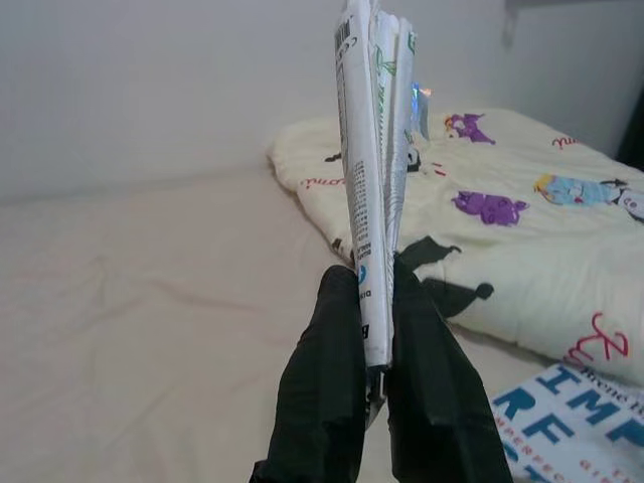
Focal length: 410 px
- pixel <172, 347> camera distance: 487 mm.
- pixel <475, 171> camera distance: 812 mm.
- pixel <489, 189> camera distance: 724 mm.
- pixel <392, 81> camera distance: 116 mm.
